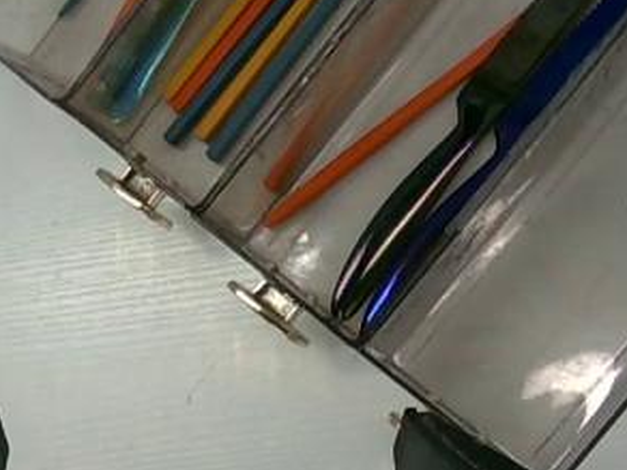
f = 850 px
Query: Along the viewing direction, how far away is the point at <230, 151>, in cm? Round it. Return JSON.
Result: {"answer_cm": 39}
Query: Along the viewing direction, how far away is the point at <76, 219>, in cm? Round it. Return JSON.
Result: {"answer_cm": 40}
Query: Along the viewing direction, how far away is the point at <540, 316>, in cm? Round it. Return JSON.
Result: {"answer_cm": 34}
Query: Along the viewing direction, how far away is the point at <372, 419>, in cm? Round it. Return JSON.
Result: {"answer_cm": 35}
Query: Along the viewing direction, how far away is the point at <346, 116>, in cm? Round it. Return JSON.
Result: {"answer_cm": 38}
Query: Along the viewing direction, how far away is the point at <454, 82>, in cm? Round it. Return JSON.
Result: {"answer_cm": 37}
